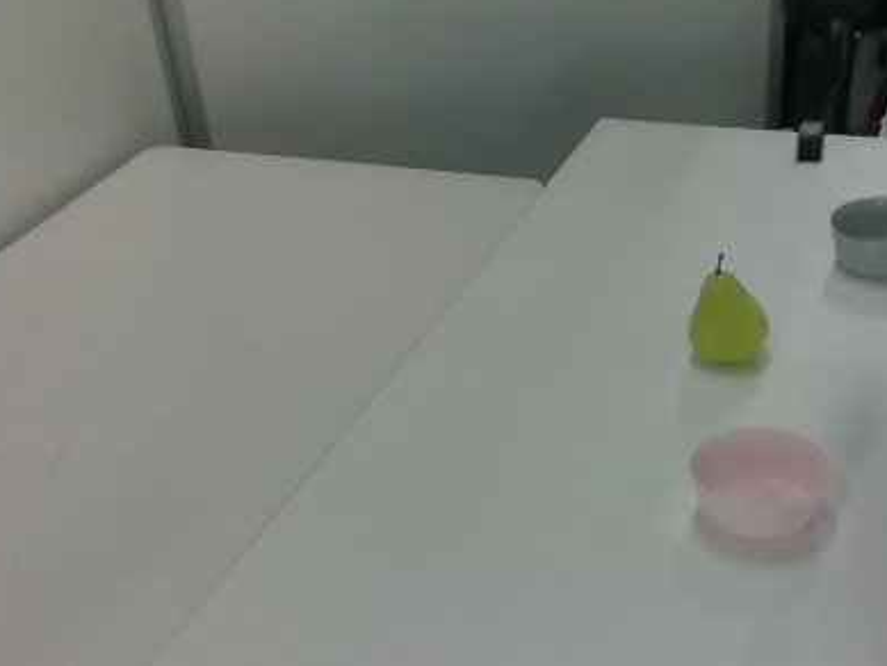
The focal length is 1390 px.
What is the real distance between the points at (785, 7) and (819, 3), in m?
0.034
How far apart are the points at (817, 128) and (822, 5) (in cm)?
9.5
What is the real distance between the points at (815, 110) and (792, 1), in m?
0.091
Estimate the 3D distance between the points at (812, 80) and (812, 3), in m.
0.063
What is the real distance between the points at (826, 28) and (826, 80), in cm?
4.7
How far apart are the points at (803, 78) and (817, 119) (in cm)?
3.5
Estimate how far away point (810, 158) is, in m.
1.157
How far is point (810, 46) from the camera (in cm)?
110.1
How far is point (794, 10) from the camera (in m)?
1.125
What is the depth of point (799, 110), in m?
1.121
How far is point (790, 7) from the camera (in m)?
1.129
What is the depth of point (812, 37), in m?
1.124
